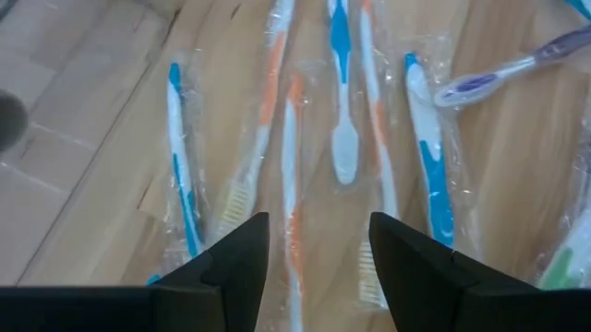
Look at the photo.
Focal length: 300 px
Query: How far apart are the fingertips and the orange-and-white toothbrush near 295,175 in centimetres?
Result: That's about 5.9 cm.
